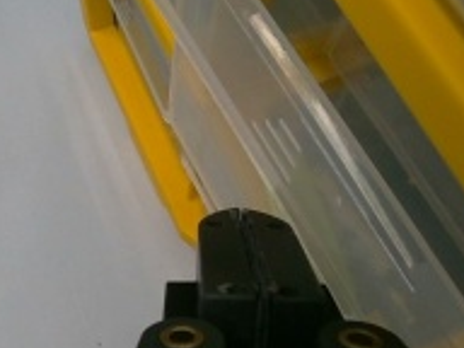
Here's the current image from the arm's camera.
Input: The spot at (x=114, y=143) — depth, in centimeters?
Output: Estimated at 30.9 centimeters.
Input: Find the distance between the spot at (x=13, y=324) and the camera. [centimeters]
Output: The spot at (x=13, y=324) sits about 25.4 centimeters away.
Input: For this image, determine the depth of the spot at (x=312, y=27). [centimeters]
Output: About 18.2 centimeters.
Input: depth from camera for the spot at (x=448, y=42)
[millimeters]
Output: Close to 86 millimeters.
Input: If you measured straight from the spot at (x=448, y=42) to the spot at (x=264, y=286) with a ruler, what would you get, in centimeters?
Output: My estimate is 4.7 centimeters.
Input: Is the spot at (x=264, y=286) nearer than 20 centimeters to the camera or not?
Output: yes
